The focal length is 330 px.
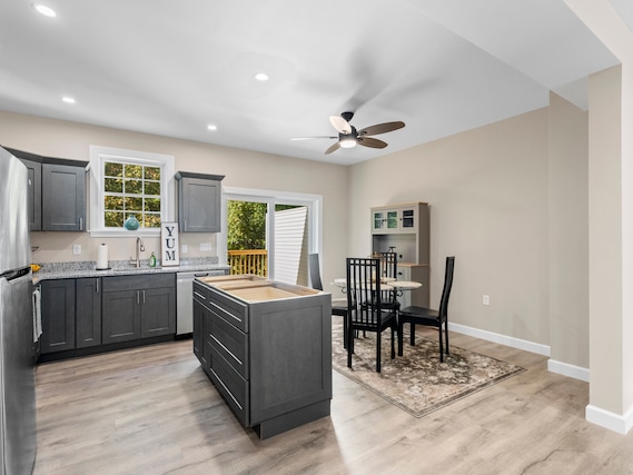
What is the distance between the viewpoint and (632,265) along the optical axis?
2.38m

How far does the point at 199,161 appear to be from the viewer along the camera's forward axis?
16.4 ft

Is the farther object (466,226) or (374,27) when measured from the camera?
(466,226)

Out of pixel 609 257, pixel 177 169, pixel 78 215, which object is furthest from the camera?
pixel 177 169

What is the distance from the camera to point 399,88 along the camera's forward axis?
3248mm

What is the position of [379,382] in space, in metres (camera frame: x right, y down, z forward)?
(0.57, 1.31, 2.97)

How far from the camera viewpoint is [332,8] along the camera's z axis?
6.95 feet

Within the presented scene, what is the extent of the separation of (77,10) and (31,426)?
2.58 m

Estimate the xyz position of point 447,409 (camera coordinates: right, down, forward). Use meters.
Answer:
(1.00, 1.32, 2.52)

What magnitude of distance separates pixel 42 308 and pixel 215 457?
276 centimetres

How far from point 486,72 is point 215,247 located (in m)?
4.12

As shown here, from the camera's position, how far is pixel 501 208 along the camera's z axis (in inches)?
166

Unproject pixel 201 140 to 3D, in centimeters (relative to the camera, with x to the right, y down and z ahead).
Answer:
(-174, -147, 493)

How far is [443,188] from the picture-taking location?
4.87 metres

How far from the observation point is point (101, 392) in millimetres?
2820

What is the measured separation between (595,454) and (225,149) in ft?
17.3

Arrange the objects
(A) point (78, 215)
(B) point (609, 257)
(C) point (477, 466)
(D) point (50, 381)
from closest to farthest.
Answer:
(C) point (477, 466)
(B) point (609, 257)
(D) point (50, 381)
(A) point (78, 215)

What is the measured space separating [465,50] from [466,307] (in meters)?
3.28

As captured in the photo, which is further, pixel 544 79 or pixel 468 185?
pixel 468 185

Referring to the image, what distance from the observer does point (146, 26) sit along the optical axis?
90.1 inches

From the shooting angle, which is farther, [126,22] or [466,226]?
[466,226]

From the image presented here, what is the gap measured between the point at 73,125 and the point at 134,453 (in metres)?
3.96

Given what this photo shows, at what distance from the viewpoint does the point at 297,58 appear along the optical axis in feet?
8.89
